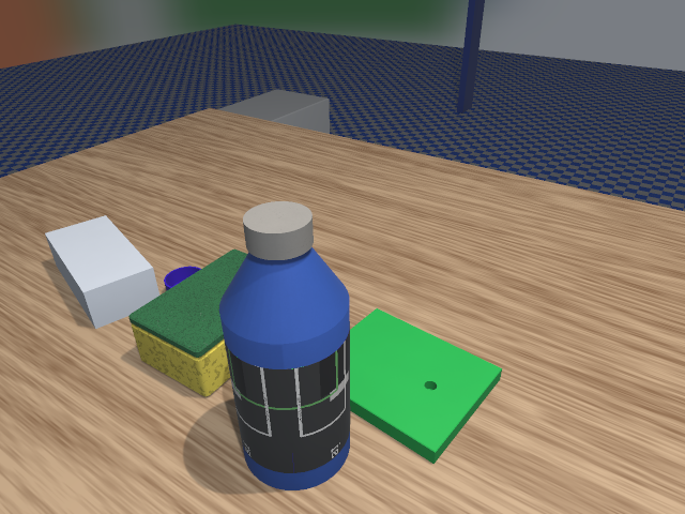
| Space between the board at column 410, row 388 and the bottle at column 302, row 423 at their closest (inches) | 0.3 |
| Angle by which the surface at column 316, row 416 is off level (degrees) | 90 |
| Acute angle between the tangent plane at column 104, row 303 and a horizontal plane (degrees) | 90 |
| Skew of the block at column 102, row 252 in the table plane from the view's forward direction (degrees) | 38 |
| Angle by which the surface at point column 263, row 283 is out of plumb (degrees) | 32 |
